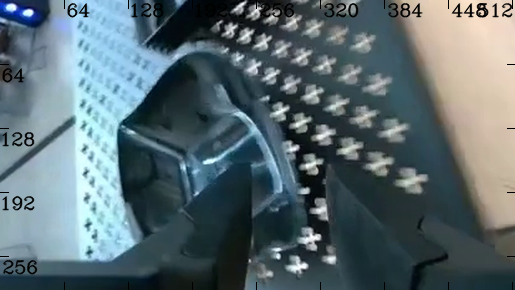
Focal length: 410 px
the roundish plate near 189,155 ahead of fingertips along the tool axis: 3.0 cm
